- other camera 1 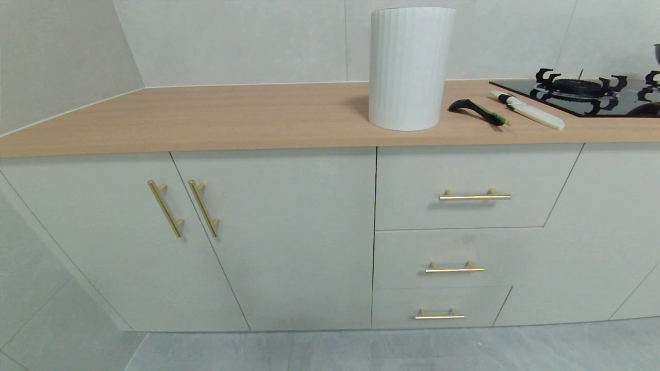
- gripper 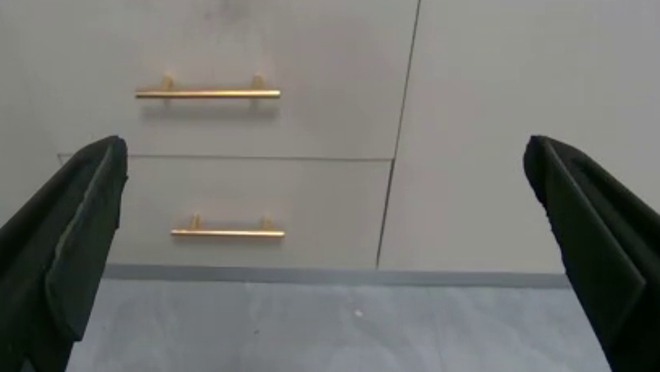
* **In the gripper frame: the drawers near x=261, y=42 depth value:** 0.502 meters.
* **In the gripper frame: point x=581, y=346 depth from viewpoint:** 0.814 meters.
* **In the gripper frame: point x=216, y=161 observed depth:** 0.615 meters.
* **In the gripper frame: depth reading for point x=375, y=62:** 0.520 meters.
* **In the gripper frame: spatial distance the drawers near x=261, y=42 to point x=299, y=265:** 0.364 meters.
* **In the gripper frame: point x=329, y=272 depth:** 0.863 meters.
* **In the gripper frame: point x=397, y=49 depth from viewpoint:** 0.510 meters.
